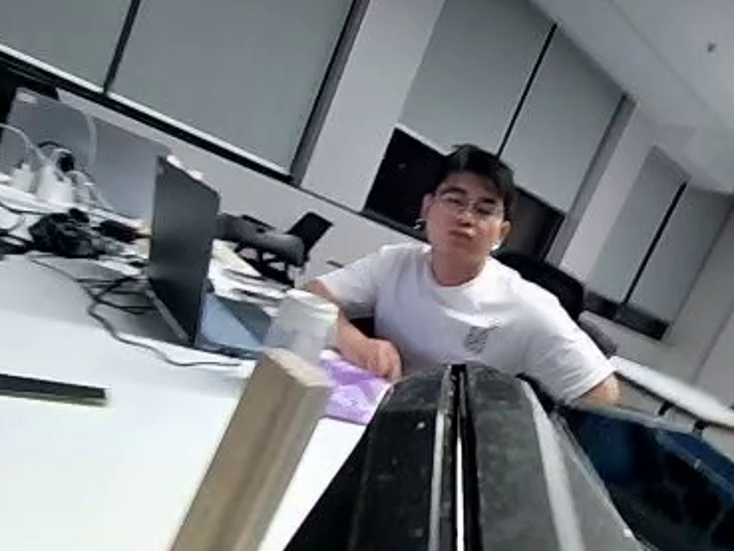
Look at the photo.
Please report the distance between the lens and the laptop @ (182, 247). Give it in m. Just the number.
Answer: 0.968
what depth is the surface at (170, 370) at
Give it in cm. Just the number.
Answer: 81.2
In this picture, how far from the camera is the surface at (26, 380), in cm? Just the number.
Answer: 64.3
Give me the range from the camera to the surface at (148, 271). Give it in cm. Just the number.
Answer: 113.2
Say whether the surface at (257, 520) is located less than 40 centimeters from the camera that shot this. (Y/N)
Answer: Y
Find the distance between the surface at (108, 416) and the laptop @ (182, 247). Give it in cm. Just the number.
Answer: 37.6
